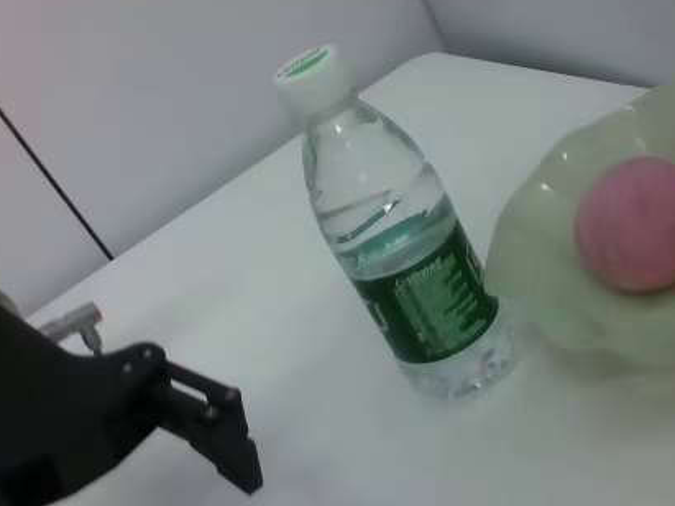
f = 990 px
(1) Depth of point (x=163, y=50) from the viewer, in inches?
Solution: 33.1 in
(2) Is point (x=40, y=35) nearer the camera than point (x=419, y=214), or is it the reverse?
Solution: point (x=419, y=214)
(3) what is distance of point (x=485, y=289) to the camera
In inches, please.
Solution: 18.2 in
